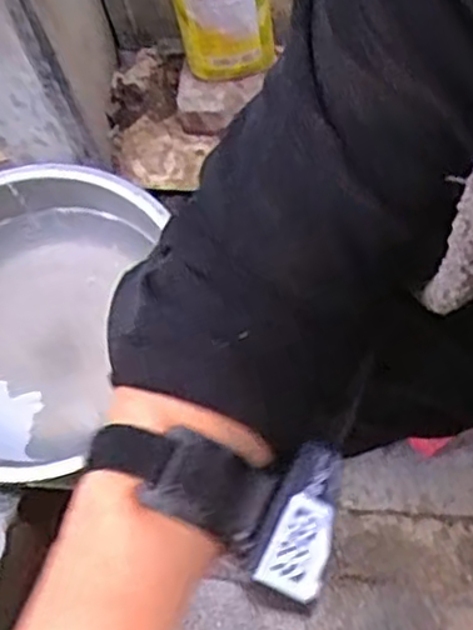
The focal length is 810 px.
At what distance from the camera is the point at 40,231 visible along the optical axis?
3.205 ft

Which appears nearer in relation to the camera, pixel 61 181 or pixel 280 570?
pixel 280 570

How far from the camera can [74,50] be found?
0.921 metres

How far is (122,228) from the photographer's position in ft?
3.196

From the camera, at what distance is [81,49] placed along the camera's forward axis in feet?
3.081

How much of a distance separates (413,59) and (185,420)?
0.538ft

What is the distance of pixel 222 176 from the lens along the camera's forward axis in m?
0.348

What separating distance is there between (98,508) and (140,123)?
2.672 ft

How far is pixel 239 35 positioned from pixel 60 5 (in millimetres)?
212

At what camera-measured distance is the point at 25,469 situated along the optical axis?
32.39 inches

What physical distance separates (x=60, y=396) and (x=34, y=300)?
112mm

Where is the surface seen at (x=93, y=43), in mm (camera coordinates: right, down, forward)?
(-162, -310, 963)

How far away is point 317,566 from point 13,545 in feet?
2.342

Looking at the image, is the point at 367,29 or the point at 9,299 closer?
the point at 367,29

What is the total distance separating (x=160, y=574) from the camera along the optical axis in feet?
1.000

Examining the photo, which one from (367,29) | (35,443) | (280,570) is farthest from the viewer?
(35,443)

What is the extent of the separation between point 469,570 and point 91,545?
0.631 metres

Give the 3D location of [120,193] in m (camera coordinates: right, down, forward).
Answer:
(-0.130, -0.138, 0.949)

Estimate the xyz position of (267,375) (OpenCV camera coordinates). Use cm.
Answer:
(1.4, 2.7, 36.4)

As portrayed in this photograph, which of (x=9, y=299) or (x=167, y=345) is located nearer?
(x=167, y=345)

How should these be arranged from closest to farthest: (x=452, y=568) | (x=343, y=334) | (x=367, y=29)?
1. (x=367, y=29)
2. (x=343, y=334)
3. (x=452, y=568)

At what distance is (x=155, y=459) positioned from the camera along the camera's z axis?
0.326m

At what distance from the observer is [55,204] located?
0.974 meters
